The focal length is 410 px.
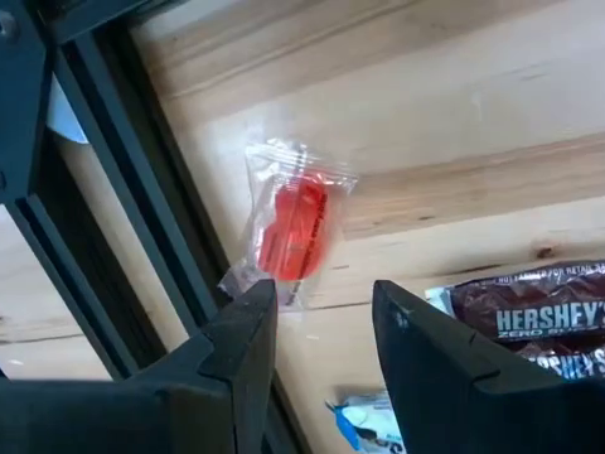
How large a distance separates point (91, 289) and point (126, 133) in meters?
0.08

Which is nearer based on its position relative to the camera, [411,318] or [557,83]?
[411,318]

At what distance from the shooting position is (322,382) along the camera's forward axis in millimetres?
190

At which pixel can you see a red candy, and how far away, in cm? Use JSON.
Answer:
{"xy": [295, 227], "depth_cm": 14.8}

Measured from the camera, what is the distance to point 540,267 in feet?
0.45

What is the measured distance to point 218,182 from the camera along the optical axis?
6.21 inches

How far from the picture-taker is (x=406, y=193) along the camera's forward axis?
0.468ft

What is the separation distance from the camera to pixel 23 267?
0.667 feet

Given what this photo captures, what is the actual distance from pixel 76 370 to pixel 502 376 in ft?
0.79

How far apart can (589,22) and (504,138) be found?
35 mm

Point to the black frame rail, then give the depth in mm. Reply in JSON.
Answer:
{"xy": [130, 180], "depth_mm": 144}

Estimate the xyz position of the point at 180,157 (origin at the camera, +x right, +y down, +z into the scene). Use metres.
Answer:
(-0.047, -0.027, 0.155)

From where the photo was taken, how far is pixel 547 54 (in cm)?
11.6

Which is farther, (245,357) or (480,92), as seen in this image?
(480,92)

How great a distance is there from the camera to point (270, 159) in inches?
5.86

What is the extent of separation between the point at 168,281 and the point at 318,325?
66 mm

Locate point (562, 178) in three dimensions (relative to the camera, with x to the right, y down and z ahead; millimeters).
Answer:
(81, -15, 129)

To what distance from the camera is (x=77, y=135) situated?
140 mm

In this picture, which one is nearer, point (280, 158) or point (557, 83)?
point (557, 83)
